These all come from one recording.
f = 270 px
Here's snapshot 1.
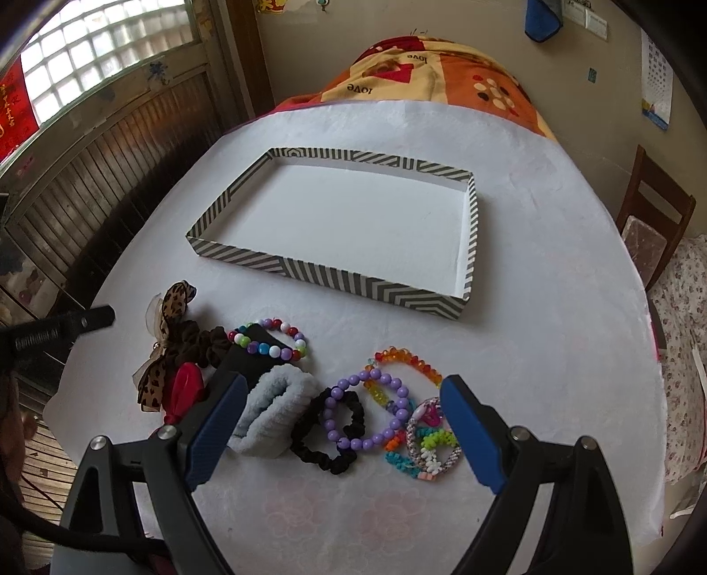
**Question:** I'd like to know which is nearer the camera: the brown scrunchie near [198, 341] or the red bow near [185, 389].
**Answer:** the red bow

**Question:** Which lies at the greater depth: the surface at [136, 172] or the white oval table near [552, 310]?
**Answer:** the surface at [136, 172]

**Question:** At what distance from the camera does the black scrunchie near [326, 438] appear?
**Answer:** roughly 0.195 meters

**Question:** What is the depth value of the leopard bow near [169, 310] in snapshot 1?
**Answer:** roughly 0.237 meters

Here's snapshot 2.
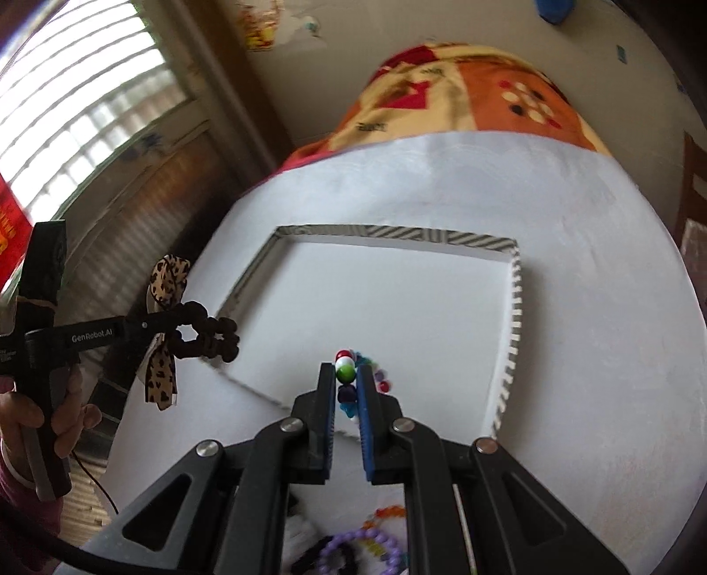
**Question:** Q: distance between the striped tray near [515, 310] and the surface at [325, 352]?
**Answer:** roughly 0.188 meters

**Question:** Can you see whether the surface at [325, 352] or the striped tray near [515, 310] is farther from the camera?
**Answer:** the surface at [325, 352]

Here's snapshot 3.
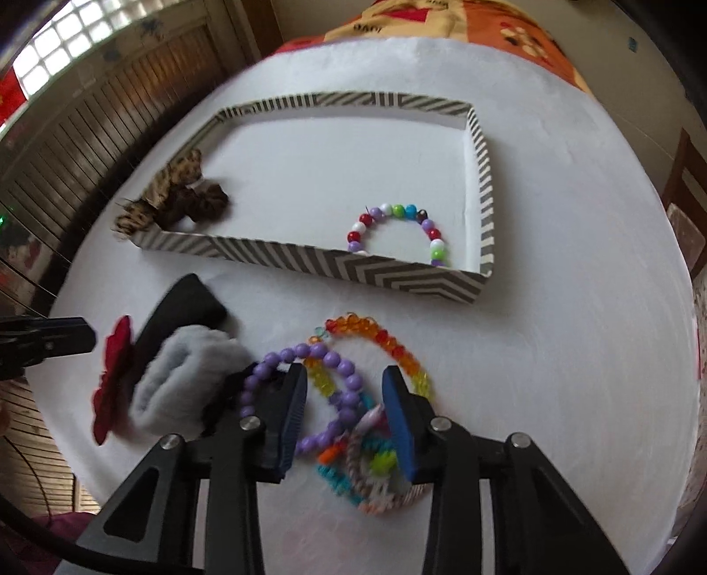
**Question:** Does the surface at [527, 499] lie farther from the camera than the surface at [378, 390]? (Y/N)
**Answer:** N

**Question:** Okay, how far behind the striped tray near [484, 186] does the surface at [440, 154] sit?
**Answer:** roughly 0.059 meters

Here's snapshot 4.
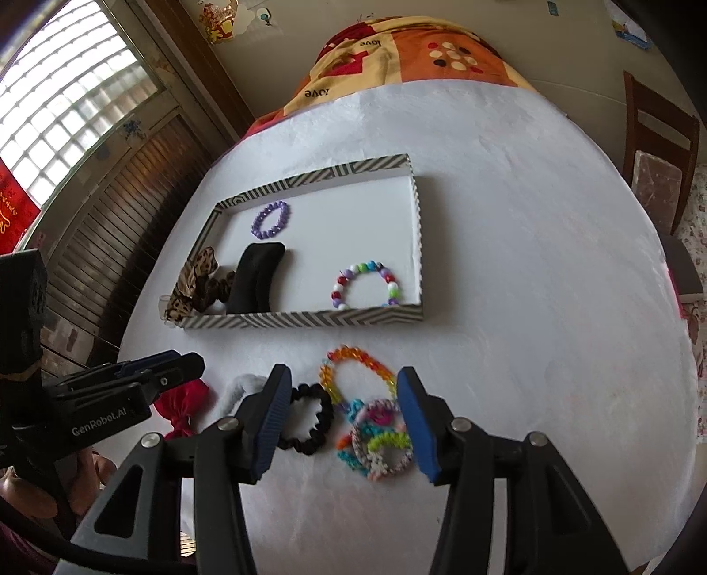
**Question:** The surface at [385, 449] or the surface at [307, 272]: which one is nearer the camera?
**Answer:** the surface at [385, 449]

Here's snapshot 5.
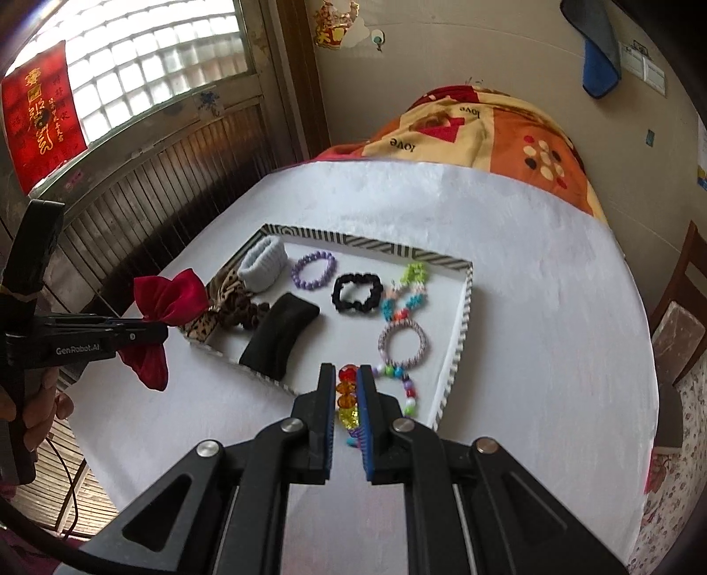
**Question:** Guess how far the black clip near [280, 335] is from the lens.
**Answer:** roughly 0.287 meters

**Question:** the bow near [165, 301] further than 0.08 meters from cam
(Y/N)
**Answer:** Y

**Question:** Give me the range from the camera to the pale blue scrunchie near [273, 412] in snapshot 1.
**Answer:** roughly 0.170 meters

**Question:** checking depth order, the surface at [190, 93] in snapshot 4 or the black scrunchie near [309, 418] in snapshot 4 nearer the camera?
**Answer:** the black scrunchie near [309, 418] in snapshot 4

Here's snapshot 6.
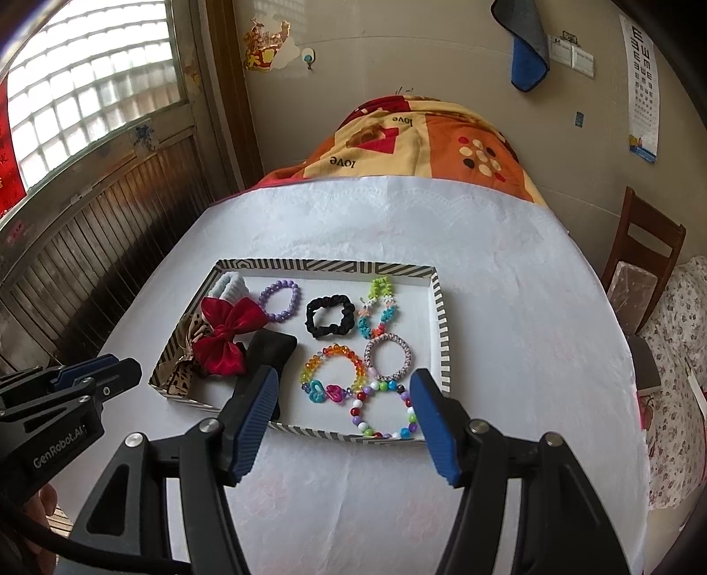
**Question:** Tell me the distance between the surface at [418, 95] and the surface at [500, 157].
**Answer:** roughly 0.274 meters

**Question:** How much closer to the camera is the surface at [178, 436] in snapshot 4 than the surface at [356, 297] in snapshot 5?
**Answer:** 0.103 meters

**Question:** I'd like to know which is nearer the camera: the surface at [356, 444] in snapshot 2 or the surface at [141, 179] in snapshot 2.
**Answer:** the surface at [356, 444] in snapshot 2

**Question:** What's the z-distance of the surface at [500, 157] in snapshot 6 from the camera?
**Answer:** roughly 0.495 meters

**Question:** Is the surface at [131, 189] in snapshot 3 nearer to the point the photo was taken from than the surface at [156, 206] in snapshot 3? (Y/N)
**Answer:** N

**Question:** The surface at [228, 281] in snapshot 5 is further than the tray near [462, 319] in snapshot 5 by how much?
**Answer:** roughly 0.074 meters

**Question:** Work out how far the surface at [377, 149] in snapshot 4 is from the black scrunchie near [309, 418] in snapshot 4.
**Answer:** roughly 0.390 meters

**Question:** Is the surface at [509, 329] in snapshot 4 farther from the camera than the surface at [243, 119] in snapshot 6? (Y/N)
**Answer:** N

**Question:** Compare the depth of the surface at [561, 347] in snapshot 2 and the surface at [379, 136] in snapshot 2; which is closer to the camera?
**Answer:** the surface at [561, 347] in snapshot 2

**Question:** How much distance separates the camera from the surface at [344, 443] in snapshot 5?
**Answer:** roughly 0.231 meters

